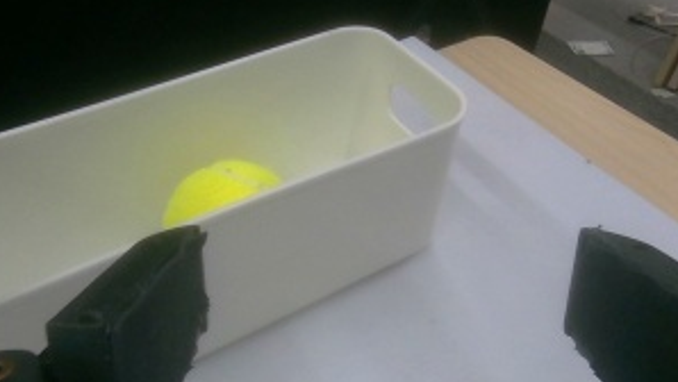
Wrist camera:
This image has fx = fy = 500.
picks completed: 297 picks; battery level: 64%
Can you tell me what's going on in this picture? Two dark gripper fingers are in front of a long white plastic bin with a bright yellow tennis ball in it, set on a pale surface.
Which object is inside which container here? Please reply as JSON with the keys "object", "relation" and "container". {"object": "tennis ball", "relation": "in", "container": "white bin"}
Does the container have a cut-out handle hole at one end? Yes, it does.
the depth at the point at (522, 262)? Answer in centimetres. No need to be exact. 28 cm
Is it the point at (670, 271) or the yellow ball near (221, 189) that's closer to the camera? the point at (670, 271)
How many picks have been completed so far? 297 picks
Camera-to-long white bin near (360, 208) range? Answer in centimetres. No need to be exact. 22 cm
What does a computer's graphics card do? It processes and renders the images that a computer shows on its display.
